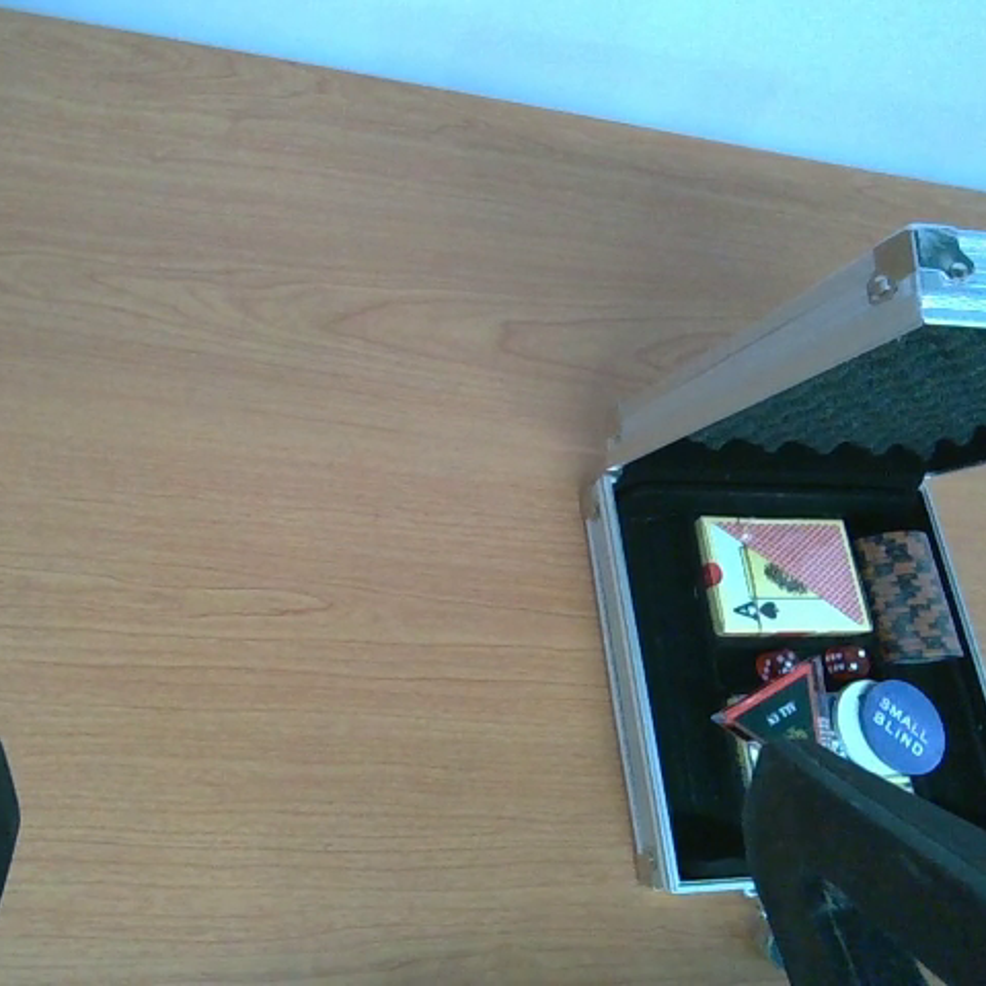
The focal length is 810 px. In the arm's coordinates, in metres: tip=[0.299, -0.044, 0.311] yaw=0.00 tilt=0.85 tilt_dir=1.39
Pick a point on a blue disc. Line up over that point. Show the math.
Blue disc: pixel (900, 719)
Spot straight below the gripper: (255, 823)
Gap right in the image: about 0.324 m
Gap up in the image: about 0.047 m
Image right, in the arm's axes = (cos(yaw), sin(yaw)) = (cos(0.00), sin(0.00)) = (1.000, 0.000)
Image up, in the arm's axes = (-sin(yaw), cos(yaw)) = (0.000, 1.000)
Move = gap right * image right + gap up * image up = 0.324 * (1.000, 0.000) + 0.047 * (0.000, 1.000) = (0.324, 0.047) m
Target = tip + move = (0.299, -0.044) + (0.324, 0.047) = (0.623, 0.003) m
Length of the move = sqrt(0.324^2 + 0.047^2) = 0.327 m
Lined up already (within 0.02 m)? 0.327 >= 0.02, so no
